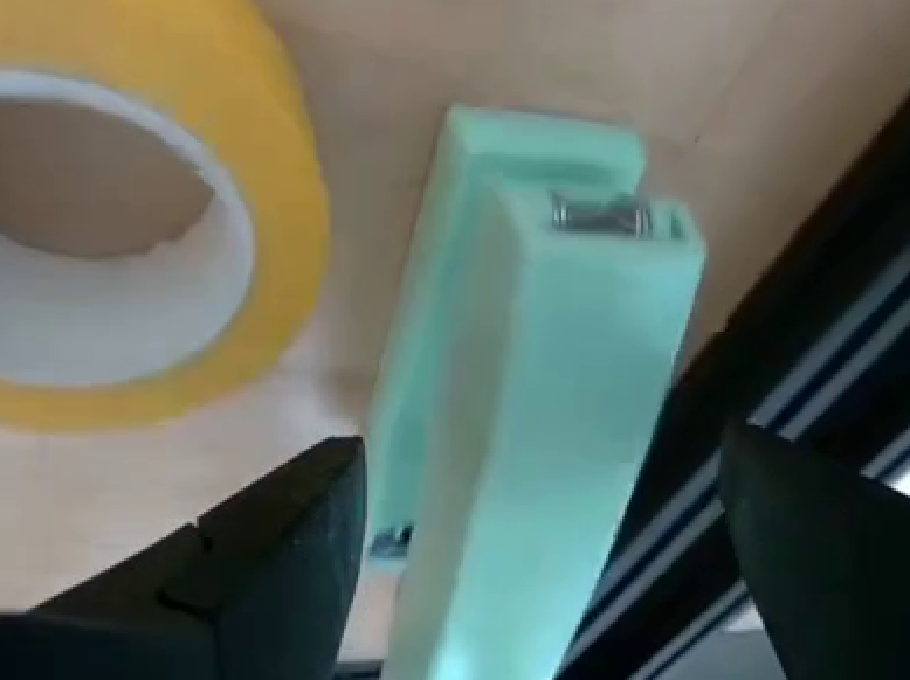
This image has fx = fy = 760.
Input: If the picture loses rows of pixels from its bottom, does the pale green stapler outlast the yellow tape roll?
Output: no
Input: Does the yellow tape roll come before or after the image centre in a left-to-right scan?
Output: before
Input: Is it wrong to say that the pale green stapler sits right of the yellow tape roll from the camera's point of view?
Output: no
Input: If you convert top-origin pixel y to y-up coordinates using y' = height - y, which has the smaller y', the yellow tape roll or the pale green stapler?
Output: the pale green stapler
